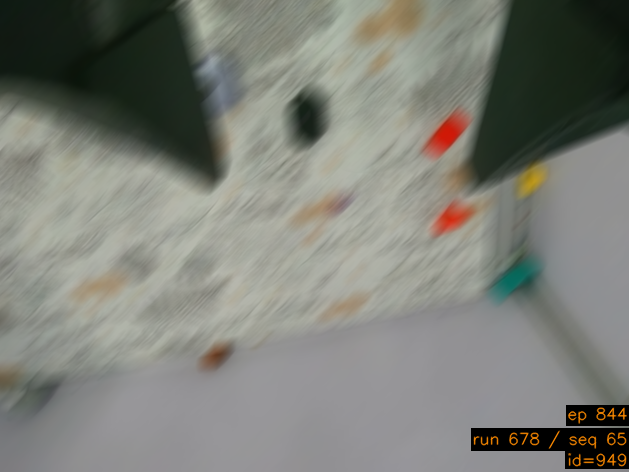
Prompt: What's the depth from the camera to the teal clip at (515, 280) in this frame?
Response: 28.5 inches

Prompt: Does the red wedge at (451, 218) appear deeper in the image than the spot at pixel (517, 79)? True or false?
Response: true

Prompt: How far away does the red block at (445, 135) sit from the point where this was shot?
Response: 21.7 inches

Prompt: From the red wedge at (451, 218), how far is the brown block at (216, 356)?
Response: 18.4 inches

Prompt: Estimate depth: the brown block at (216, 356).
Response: 29.9 inches

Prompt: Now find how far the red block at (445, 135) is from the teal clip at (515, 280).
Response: 12.9 inches

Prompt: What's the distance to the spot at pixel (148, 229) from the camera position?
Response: 24.2 inches

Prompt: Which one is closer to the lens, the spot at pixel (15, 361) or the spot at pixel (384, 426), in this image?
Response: the spot at pixel (384, 426)

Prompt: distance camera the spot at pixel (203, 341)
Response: 29.8 inches

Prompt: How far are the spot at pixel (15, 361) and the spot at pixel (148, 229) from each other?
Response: 14.7 inches

